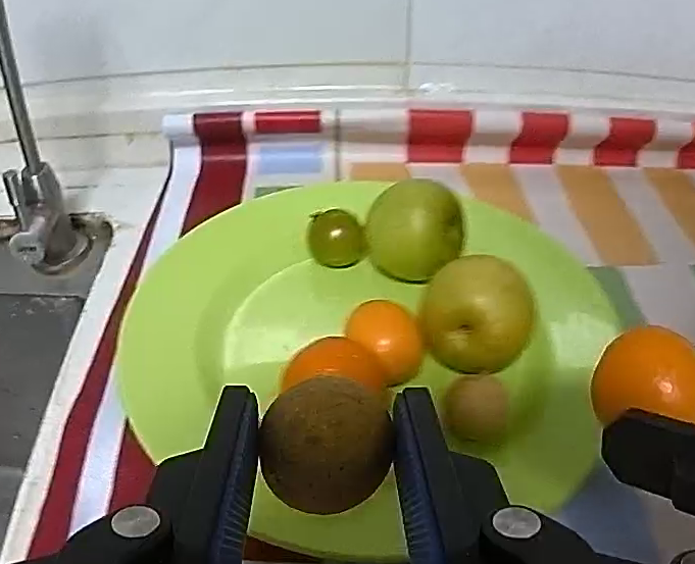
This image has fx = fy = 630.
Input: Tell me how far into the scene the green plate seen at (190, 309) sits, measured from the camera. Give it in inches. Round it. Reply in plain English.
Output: The green plate seen at (190, 309) has a depth from the camera of 11 inches.
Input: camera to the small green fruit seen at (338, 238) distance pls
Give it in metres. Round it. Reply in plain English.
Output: The small green fruit seen at (338, 238) sits 0.31 metres from the camera.
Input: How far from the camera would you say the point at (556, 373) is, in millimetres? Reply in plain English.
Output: The distance between the lens and the point at (556, 373) is 258 millimetres.
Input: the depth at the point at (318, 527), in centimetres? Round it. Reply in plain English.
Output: From the viewpoint of this photo, the point at (318, 527) is 20 centimetres away.
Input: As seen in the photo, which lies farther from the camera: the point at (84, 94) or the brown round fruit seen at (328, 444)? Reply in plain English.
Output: Between the point at (84, 94) and the brown round fruit seen at (328, 444), the greater distance from the camera belongs to the point at (84, 94).
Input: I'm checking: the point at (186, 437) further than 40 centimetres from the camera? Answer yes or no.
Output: no
